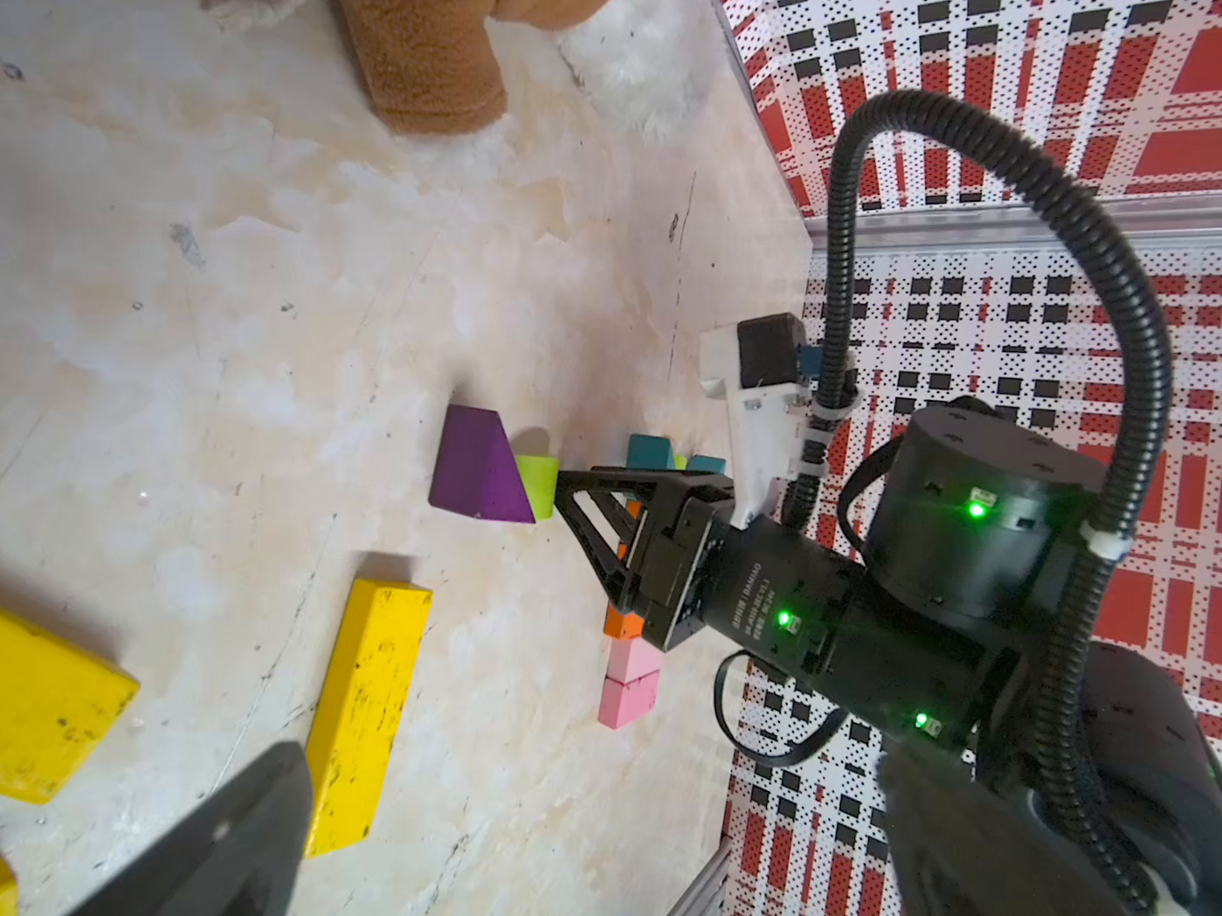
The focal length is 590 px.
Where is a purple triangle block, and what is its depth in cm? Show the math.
Pixel: (477, 487)
Endpoints: (480, 518), (496, 413)
Span in the image = √((496 − 480)² + (518 − 413)²) = 106 px
Real span ≈ 4.1 cm
Depth = focal length × real span / span in the image = 590 × 4.1 / 106 = 22.8 cm
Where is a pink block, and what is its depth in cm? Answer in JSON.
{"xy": [628, 699], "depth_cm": 40.5}
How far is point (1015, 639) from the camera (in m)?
0.207
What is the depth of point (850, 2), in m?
0.464
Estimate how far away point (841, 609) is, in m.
0.248
